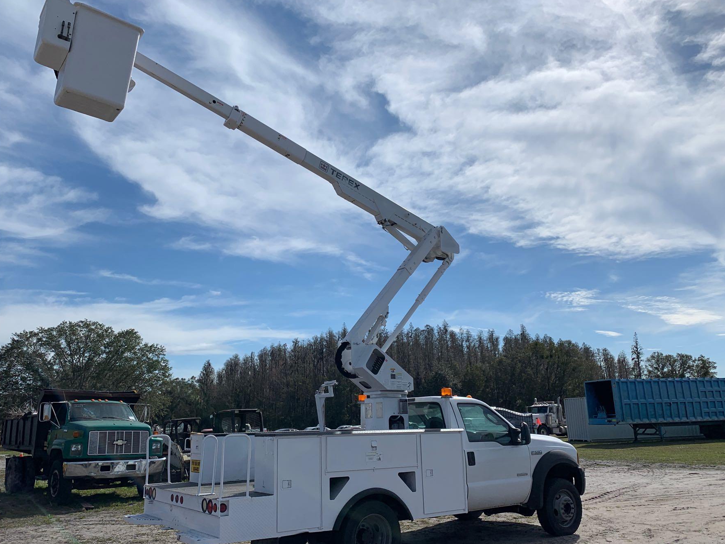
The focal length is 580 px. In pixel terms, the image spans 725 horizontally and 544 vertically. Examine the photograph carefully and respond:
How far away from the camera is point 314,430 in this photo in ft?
24.2

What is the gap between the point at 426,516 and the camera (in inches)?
283

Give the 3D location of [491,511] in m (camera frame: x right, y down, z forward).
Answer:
(1.93, 3.58, 8.72)

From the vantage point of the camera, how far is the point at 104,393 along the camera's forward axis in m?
15.6

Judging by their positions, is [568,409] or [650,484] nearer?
[650,484]

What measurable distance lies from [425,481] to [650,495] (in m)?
7.52

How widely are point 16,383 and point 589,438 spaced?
43.5 m

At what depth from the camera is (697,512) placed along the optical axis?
10176 millimetres

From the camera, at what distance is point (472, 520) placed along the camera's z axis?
10.1 meters

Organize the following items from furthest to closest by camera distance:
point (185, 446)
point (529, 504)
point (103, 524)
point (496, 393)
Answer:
point (496, 393) → point (185, 446) → point (103, 524) → point (529, 504)

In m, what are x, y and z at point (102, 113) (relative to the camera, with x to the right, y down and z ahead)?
(-3.21, -1.96, 7.10)

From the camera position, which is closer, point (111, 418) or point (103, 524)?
point (103, 524)

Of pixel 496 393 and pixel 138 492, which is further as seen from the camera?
pixel 496 393

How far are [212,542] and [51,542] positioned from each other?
5.34m

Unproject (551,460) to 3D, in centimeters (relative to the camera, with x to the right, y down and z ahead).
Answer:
(286, 286, 888)

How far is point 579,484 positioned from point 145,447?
32.9 feet

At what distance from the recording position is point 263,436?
20.8 feet

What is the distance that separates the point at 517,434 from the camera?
335 inches

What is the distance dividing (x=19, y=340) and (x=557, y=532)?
5005 cm

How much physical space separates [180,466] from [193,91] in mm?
9096

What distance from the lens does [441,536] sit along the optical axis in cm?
906

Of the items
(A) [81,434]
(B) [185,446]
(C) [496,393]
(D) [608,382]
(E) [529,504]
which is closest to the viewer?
(E) [529,504]

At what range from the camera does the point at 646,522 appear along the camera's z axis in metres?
9.53
